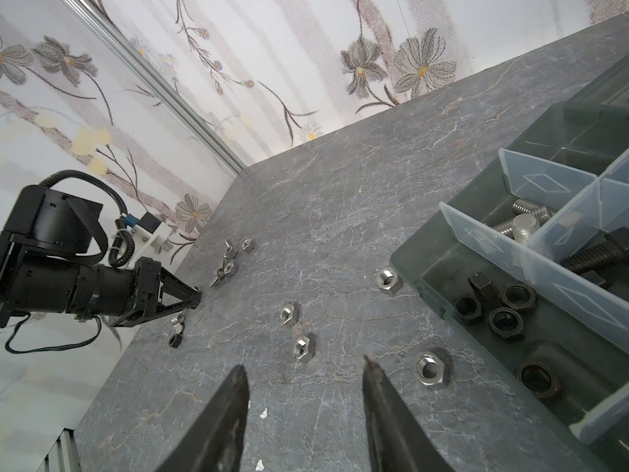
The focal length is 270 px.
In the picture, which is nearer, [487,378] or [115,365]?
[487,378]

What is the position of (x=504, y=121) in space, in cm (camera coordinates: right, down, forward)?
(22.6, -12.9, 32.7)

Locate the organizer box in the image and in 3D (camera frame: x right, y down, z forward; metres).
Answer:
[413, 254], at (0.092, 0.016, 0.255)

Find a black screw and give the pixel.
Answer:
(608,252)

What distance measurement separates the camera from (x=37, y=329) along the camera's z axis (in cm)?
53.5

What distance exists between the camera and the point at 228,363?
373mm

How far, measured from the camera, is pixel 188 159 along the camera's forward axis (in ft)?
2.53

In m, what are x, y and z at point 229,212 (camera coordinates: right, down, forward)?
(-0.224, -0.060, 0.699)

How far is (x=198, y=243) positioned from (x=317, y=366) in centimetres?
53.5

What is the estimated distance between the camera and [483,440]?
0.614ft

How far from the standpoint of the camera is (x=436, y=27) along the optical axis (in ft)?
1.35

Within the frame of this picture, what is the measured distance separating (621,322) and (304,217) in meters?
0.37

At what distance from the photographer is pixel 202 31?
0.56 meters

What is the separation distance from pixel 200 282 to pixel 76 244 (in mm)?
288

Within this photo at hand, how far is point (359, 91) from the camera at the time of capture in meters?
0.54

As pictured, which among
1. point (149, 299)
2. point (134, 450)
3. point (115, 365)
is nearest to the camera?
point (149, 299)

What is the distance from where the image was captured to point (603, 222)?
19.7cm

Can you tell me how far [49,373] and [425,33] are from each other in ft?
3.06

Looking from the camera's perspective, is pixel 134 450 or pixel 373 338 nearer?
pixel 373 338
